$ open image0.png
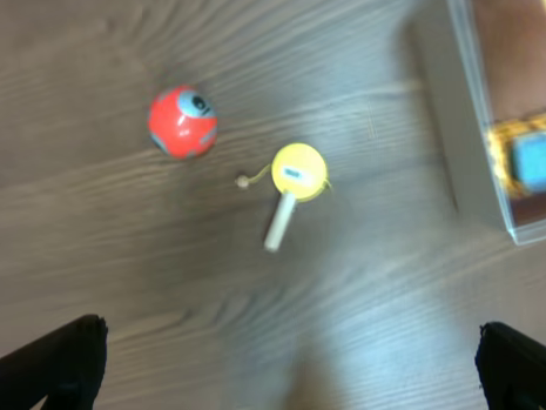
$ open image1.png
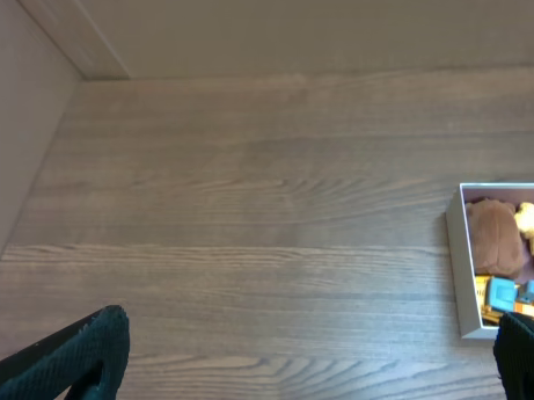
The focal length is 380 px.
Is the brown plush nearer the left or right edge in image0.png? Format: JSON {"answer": "right"}
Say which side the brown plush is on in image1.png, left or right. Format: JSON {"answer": "right"}
